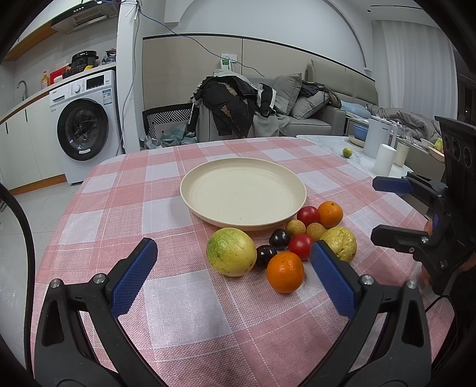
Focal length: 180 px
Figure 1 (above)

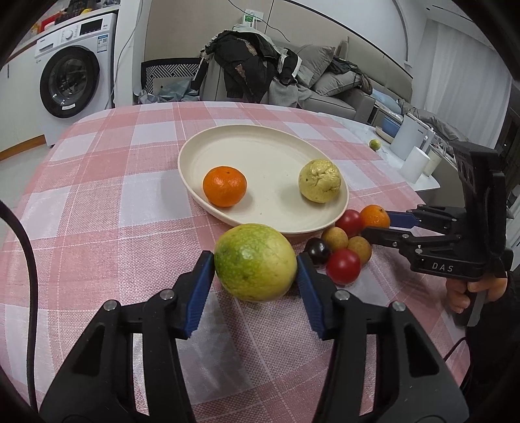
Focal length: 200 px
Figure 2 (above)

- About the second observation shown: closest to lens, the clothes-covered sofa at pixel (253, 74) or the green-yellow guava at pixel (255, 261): the green-yellow guava
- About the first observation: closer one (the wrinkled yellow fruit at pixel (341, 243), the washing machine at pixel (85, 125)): the wrinkled yellow fruit
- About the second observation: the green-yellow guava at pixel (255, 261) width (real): 46 mm
